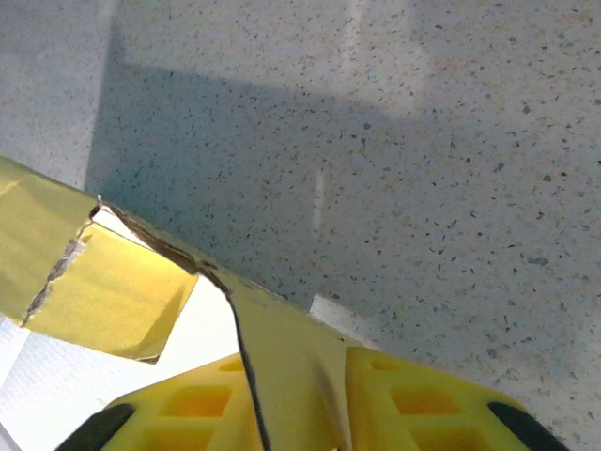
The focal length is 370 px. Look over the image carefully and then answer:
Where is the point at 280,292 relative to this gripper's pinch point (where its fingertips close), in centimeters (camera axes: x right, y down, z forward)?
(-1.3, 0.0, 10.7)

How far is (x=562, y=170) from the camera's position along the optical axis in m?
0.16

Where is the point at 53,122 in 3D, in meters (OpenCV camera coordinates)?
(-0.227, -0.097, 0.331)

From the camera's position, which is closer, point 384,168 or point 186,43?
point 384,168

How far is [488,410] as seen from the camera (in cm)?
6.1

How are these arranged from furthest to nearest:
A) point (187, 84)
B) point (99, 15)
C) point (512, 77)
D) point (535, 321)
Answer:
point (99, 15), point (187, 84), point (512, 77), point (535, 321)

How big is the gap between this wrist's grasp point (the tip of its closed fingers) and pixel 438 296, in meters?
0.10

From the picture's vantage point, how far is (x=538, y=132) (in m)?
0.17

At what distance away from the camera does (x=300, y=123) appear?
22.5 cm

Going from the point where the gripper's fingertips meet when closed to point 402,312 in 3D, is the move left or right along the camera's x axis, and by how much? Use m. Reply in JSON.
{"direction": "right", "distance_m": 0.046}

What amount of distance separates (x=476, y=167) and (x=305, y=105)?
10.7 centimetres

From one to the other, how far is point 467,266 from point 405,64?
0.392ft

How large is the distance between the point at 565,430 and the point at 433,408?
0.360 ft

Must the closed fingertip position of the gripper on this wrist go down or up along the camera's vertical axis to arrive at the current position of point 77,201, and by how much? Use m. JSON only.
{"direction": "up", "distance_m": 0.041}

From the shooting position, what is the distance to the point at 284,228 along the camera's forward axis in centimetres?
21.0

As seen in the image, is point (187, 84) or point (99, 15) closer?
point (187, 84)

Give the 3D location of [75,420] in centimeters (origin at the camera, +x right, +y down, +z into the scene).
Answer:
(-14.2, 12.0, 22.9)

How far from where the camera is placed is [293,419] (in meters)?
0.07

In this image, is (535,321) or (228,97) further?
(228,97)

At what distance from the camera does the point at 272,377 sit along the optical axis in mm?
65

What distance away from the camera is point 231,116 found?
0.25 metres

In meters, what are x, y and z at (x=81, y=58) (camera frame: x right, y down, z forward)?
(-0.207, -0.160, 0.341)

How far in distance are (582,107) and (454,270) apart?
95mm

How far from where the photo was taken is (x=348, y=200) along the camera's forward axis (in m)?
0.20

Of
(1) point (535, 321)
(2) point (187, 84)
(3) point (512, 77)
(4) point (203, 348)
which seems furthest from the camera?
(2) point (187, 84)

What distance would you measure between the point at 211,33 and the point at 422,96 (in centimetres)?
17.5

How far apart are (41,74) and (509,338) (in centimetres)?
45.0
